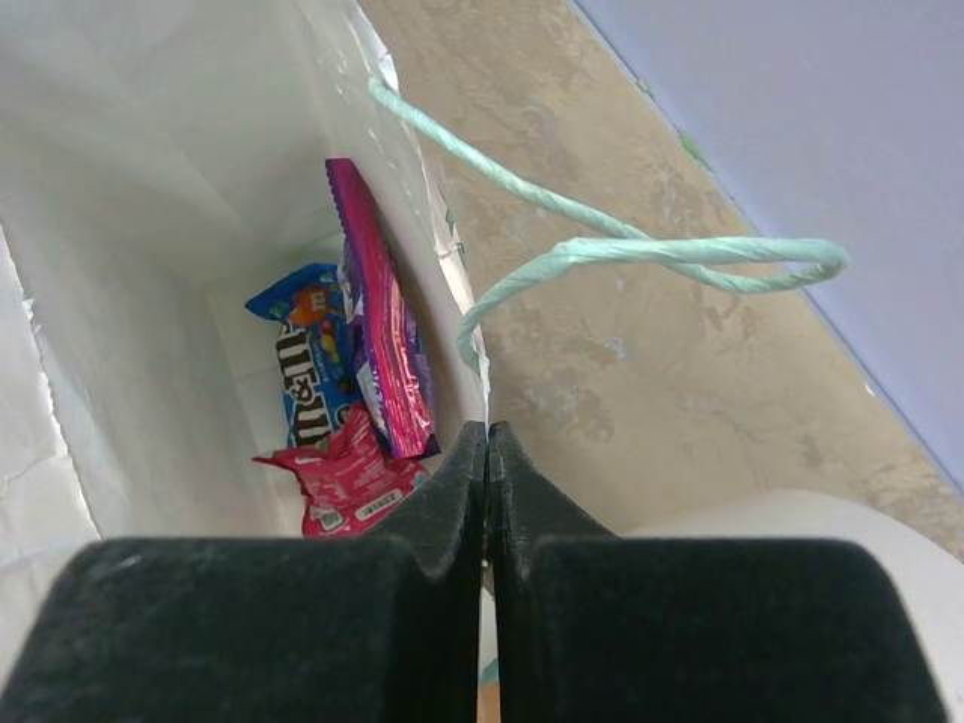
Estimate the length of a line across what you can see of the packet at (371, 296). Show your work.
True span ≈ 13.1 cm
Endpoints: (332, 160), (417, 457)
Apparent span = √((417 - 332)² + (457 - 160)²) = 309 px
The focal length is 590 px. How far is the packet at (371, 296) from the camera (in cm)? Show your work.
Distance = focal length · true span / apparent span = 590 · 13.1 / 309 = 25.0 cm
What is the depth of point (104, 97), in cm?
19.3
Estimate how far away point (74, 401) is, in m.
0.18
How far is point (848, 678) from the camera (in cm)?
3.0
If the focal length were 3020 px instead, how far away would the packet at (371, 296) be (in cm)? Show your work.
Distance = focal length · true span / apparent span = 3020 · 13.1 / 309 = 128.0 cm
